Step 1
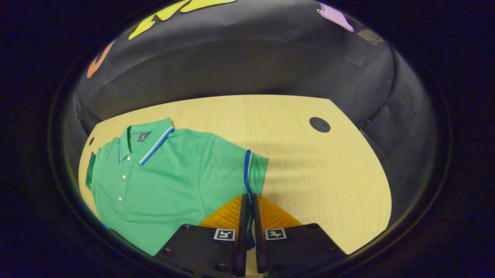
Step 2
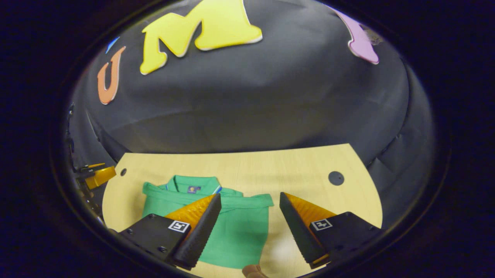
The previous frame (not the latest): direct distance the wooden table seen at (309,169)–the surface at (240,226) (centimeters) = 14.2
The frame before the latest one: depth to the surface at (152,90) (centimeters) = 26.0
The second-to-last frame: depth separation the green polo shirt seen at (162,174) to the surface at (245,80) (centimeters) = 14.7
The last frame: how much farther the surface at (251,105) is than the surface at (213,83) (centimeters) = 4.3
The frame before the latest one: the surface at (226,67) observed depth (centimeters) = 26.1
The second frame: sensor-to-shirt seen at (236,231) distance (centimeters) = 20.1
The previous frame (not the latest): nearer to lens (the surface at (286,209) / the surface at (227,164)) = surface at (286,209)
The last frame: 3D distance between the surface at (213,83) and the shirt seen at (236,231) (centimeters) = 38.2
